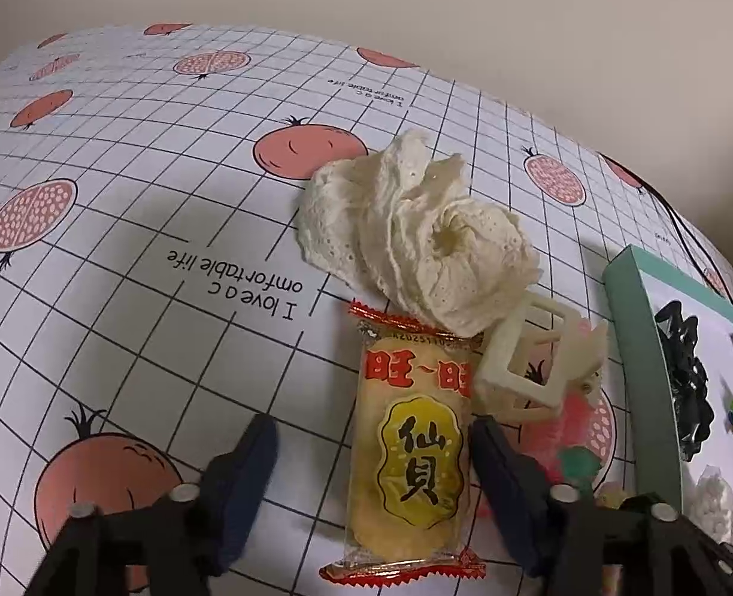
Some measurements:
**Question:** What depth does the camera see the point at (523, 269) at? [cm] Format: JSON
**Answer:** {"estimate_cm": 16}

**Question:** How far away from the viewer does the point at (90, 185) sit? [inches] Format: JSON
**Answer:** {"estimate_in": 7}

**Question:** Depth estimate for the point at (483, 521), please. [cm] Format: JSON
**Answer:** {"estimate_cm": 12}

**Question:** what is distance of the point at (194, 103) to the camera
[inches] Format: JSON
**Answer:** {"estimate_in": 9}

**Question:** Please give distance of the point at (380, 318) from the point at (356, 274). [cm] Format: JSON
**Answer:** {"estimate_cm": 3}

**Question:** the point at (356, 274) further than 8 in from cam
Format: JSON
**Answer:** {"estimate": false}

